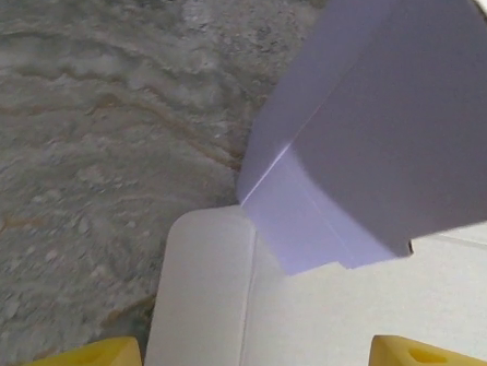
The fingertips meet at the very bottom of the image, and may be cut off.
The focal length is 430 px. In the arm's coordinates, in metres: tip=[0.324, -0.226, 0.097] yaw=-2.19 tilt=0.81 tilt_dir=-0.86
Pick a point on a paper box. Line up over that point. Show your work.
Paper box: at (403, 129)
Going straight down, the gripper lands at: (205, 356)
Offset right in the picture ~ 0.021 m
Offset up in the picture ~ 0.041 m
Picture right, in the arm's axes = (cos(yaw), sin(yaw)) = (cos(-2.19), sin(-2.19)) = (-0.580, -0.814)
Picture up, in the arm's axes = (-sin(yaw), cos(yaw)) = (0.814, -0.580)
Move = offset right * picture right + offset up * picture up = 0.021 * (-0.580, -0.814) + 0.041 * (0.814, -0.580) = (0.021, -0.041) m
Goal = tip + move = (0.324, -0.226) + (0.021, -0.041) = (0.345, -0.267) m
Distance to move = sqrt(0.021**2 + (-0.041)**2) = 0.046 m
Lined up already (within 0.02 m)? 0.046 >= 0.02, so no
